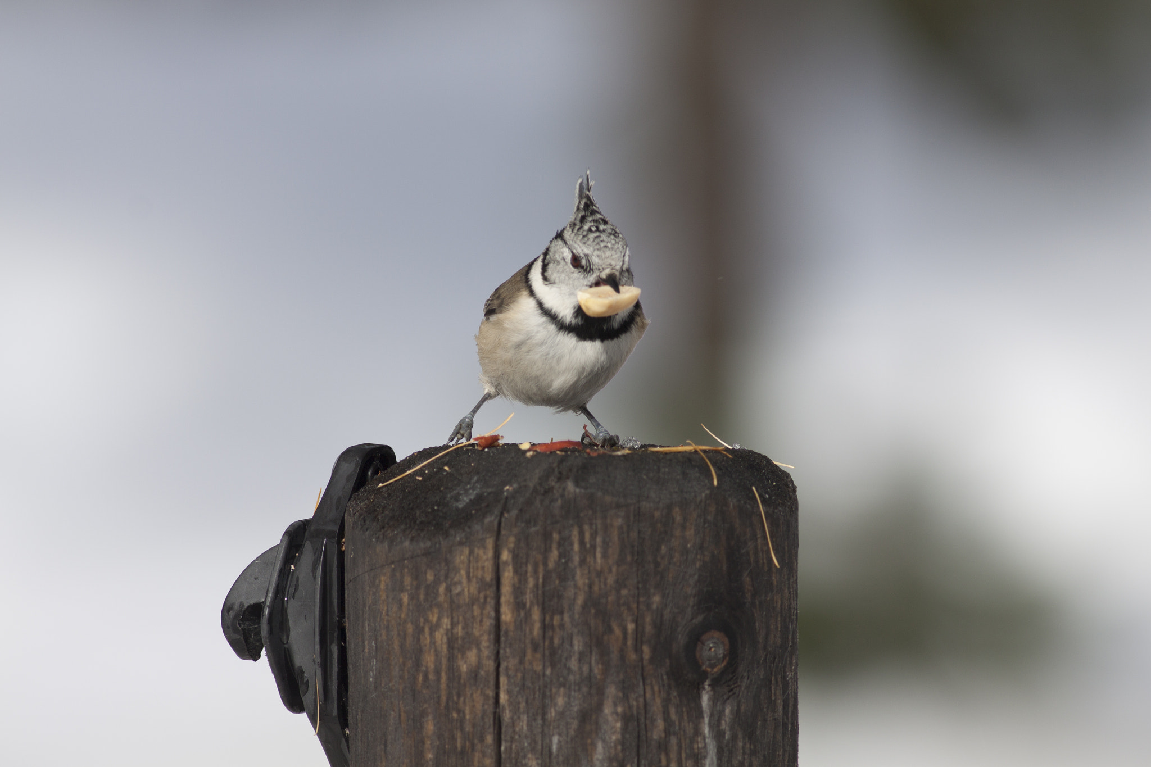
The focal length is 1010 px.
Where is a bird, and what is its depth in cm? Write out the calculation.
Pixel: (561, 321)
Endpoints: (466, 440), (607, 217)
Size in the image = √((607 − 466)² + (440 − 217)²) = 264 px
Real size ≈ 7.7 cm
Depth = focal length × real size ÷ size in the image = 1010 × 7.7 ÷ 264 = 29.5 cm
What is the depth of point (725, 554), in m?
0.175
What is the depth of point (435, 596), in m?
0.174
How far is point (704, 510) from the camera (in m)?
0.174
